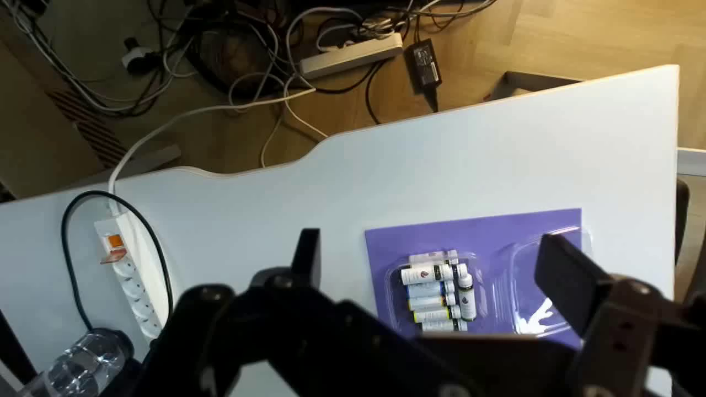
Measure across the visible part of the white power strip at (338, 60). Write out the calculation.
True span ≈ 33.1 cm
Opposite edges: (300, 71), (402, 42)
Span in the image = √((402 - 300)² + (71 - 42)²) = 106 px
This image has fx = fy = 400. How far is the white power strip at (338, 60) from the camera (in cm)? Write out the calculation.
Depth = focal length × true span / span in the image = 400 × 33.1 / 106 = 124.9 cm
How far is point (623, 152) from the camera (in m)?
0.566
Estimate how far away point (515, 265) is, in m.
0.640
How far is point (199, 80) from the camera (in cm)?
143.7
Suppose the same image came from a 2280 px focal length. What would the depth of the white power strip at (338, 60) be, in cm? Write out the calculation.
Depth = focal length × true span / span in the image = 2280 × 33.1 / 106 = 712.0 cm
